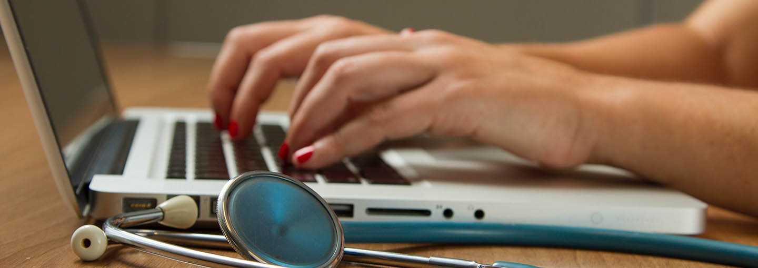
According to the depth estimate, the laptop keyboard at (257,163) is 40.7 cm from the camera.
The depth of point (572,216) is 34.8 cm.
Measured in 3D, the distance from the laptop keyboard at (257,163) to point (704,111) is 17.5 cm.
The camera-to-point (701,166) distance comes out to 38.3 cm.
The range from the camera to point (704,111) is 39.1 cm.
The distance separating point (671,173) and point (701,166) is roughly 1.1 cm.
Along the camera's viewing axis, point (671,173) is 38.9 cm out.
